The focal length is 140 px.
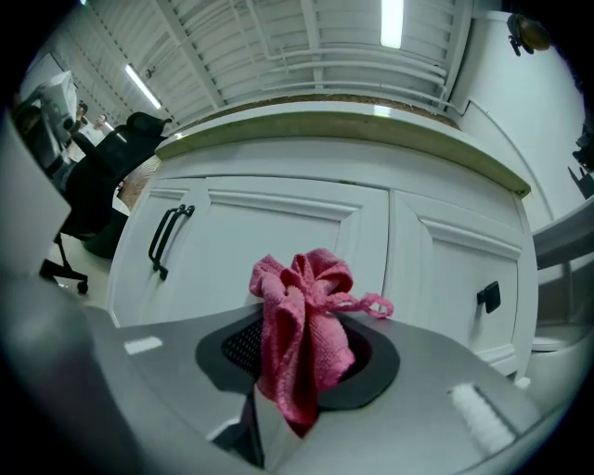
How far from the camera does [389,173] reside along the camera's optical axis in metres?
0.15

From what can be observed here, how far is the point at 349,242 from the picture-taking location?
0.436ft

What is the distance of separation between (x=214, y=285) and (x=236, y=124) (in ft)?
0.89

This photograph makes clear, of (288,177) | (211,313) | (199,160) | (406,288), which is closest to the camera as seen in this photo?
(406,288)

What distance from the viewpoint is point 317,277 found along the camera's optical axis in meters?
0.10

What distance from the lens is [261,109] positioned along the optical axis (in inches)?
7.83

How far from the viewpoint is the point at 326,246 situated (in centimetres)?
13.7

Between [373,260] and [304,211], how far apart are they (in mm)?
88

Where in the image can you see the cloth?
[302,335]

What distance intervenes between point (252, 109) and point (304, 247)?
0.28 meters

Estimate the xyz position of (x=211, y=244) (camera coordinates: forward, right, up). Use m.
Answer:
(0.166, -0.114, -0.013)

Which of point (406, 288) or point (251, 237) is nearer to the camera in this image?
point (406, 288)

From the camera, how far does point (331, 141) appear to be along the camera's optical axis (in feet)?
0.62

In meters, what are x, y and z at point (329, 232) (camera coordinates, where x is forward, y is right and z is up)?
(0.142, 0.031, 0.002)

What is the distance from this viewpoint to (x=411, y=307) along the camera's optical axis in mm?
99

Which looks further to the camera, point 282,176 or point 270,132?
point 270,132

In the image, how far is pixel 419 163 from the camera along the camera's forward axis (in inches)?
5.83

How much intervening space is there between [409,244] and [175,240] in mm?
309
